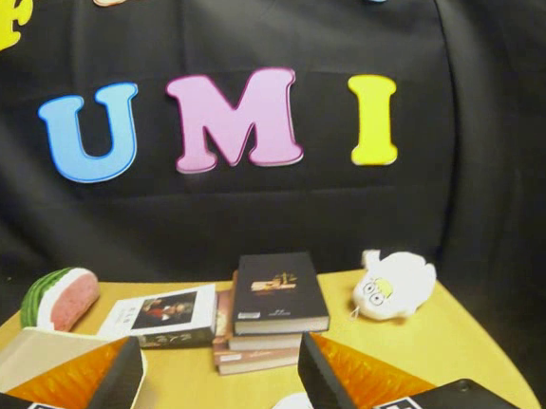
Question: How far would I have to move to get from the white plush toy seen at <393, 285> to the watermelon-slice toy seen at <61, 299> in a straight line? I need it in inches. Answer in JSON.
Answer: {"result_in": 30.1}

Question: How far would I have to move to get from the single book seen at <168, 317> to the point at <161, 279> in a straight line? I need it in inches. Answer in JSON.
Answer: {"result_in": 16.6}

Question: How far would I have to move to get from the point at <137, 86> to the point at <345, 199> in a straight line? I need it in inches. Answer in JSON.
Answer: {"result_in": 29.8}

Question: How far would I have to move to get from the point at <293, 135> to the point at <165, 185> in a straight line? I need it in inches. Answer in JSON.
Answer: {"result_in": 16.7}

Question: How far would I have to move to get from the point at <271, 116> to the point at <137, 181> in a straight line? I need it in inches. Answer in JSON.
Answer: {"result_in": 18.3}

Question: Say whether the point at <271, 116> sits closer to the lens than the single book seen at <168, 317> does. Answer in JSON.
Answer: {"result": false}

